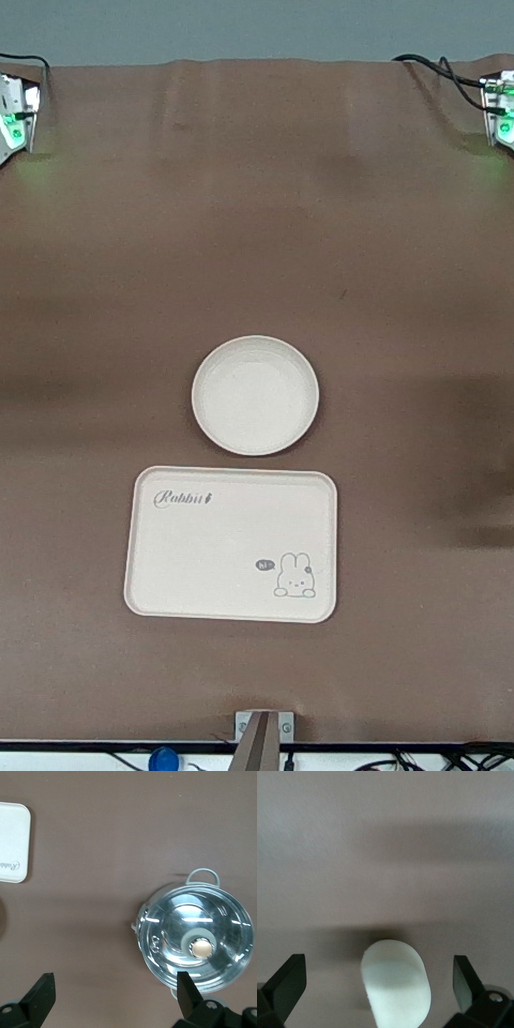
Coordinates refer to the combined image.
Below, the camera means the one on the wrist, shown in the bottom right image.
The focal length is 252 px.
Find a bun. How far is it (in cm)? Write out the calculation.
Location: (396, 983)
Opposite edges: (366, 993), (427, 976)
Span in pixels = √((427 - 366)² + (993 - 976)²) = 63 px
Physical span ≈ 4.5 cm
Distance = focal length × physical span / span in pixels = 252 × 4.5 / 63 = 18.0 cm
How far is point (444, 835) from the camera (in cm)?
18.6
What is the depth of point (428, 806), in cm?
18.2
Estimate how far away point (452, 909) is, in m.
0.195
